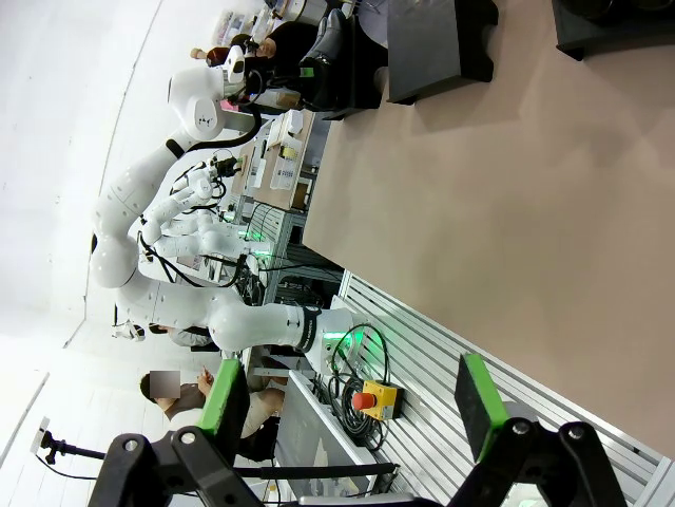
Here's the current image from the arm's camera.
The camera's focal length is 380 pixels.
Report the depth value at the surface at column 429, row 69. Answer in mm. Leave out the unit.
551
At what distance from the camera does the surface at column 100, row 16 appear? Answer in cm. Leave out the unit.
388.7
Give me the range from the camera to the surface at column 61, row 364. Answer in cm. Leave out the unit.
322.3
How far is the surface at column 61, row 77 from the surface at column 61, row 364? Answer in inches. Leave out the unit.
148.8
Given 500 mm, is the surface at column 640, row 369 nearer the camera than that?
yes
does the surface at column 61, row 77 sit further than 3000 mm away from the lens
yes
